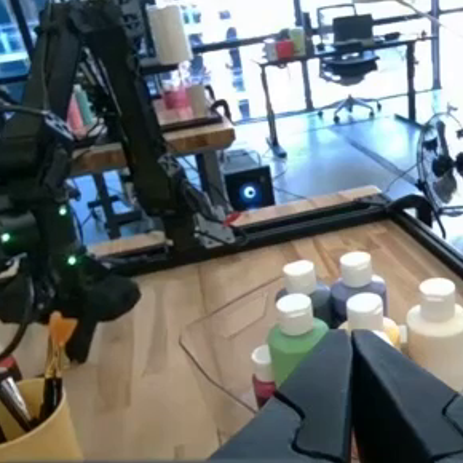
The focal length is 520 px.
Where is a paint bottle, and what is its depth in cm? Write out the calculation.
Location: (356, 281)
Opposite edges: (331, 288), (385, 288)
Size in the image = 385 - 331 = 54 px
True size ≈ 4.7 cm
Distance from the camera = focal length × true size / size in the image = 520 × 4.7 / 54 = 45.3 cm
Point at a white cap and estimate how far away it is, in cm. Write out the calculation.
Location: (292, 304)
Opposite edges: (293, 294), (296, 333)
Size in the image = √((296 - 293)² + (333 - 294)²) = 39 px
True size ≈ 3.1 cm
Distance from the camera = focal length × true size / size in the image = 520 × 3.1 / 39 = 41.3 cm
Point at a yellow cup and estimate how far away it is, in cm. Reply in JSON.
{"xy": [48, 444], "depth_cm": 41.0}
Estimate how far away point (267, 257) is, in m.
0.860
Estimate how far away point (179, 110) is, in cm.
197.3
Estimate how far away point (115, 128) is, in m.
0.769
